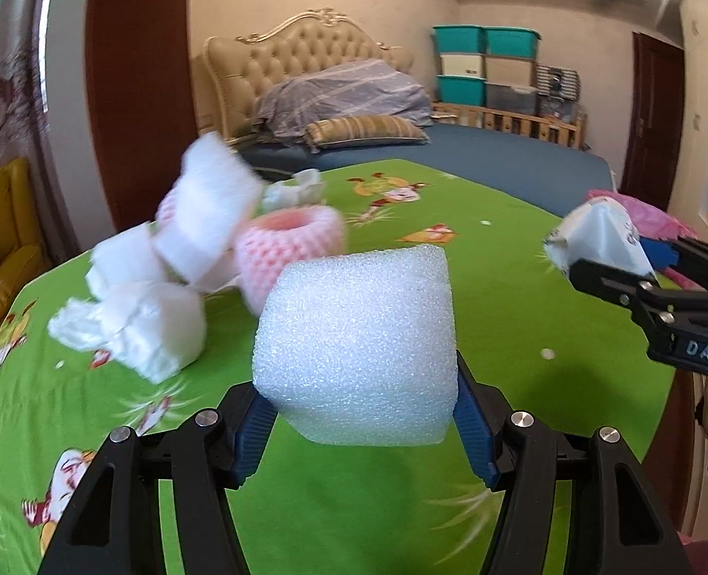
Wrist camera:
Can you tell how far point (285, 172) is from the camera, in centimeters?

The camera is 149 centimeters from point (285, 172).

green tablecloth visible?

yes

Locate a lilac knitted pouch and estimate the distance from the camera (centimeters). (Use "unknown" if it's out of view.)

unknown

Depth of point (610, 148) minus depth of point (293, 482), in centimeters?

240 centimeters farther.

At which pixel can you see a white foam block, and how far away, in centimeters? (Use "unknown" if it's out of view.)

(359, 341), 9 centimeters

